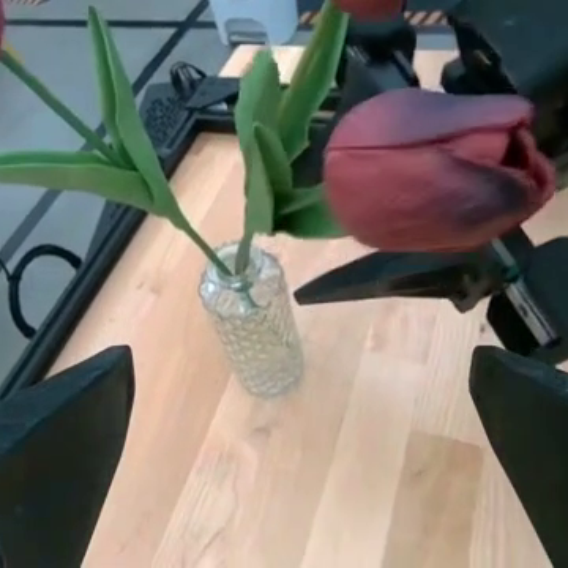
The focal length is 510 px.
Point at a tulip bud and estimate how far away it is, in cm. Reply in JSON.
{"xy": [433, 166], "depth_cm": 9.4}
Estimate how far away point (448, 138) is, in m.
0.093
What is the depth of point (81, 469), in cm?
8.2
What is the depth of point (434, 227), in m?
0.099
